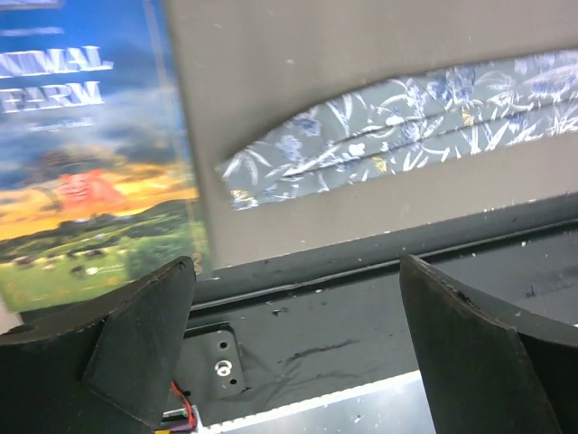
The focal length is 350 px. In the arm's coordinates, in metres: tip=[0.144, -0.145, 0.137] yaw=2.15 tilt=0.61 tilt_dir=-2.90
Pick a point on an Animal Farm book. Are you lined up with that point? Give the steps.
Animal Farm book: at (99, 194)
Spot straight below the gripper: (260, 195)
Offset right in the image ≈ -0.109 m
Offset up in the image ≈ 0.008 m
Image right, in the arm's axes = (cos(yaw), sin(yaw)) = (cos(2.15), sin(2.15)) = (-0.547, 0.837)
Image up, in the arm's axes = (-sin(yaw), cos(yaw)) = (-0.837, -0.547)
Move = offset right × image right + offset up × image up = -0.109 × (-0.547, 0.837) + 0.008 × (-0.837, -0.547) = (0.053, -0.096) m
Goal = tip + move = (0.144, -0.145) + (0.053, -0.096) = (0.197, -0.241) m
Length of the move = √(0.053² + (-0.096)²) = 0.110 m
Lined up (within 0.02 m)? 0.110 ≥ 0.02, so no
